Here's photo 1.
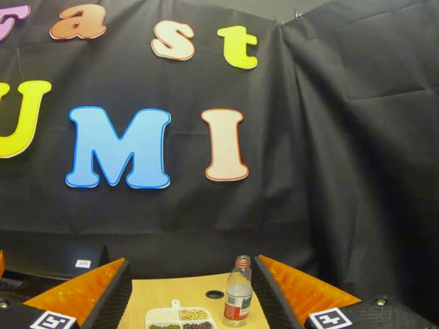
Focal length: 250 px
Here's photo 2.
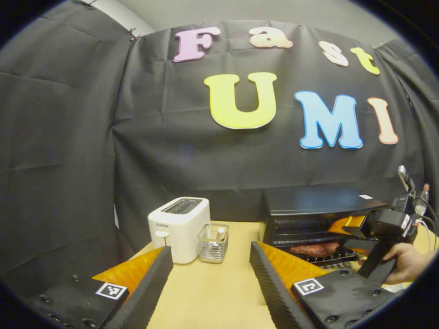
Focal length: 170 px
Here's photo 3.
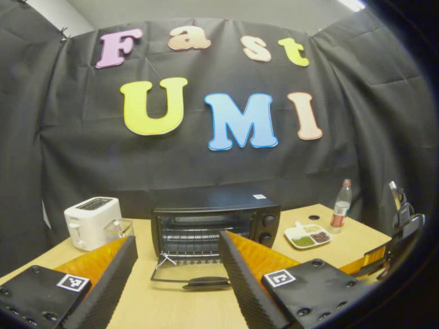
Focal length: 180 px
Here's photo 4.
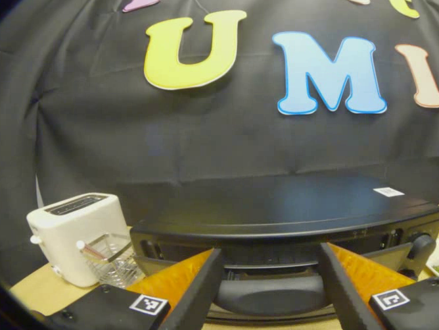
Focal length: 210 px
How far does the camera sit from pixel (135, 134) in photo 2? 749 mm
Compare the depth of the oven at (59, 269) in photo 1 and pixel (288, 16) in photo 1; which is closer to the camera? The oven at (59, 269) in photo 1
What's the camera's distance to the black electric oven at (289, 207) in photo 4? 235 mm
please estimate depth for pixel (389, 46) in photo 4 469 mm
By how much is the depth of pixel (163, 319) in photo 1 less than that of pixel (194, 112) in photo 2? 344 mm
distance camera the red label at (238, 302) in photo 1 443 mm
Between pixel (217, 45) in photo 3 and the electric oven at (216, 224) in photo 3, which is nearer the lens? The electric oven at (216, 224) in photo 3
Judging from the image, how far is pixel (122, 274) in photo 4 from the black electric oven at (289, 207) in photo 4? 329 mm
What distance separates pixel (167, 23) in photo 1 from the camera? 833 mm
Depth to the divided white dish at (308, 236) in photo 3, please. 564 mm
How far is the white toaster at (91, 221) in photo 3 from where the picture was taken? 422 mm
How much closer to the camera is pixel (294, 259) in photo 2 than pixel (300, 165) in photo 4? 466 mm
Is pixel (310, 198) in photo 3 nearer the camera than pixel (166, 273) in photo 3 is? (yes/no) No
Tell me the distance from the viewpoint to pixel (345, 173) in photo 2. 689 mm
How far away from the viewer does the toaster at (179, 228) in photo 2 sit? 390 mm
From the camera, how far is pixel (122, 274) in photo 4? 308 mm
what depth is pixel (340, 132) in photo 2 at 697 mm
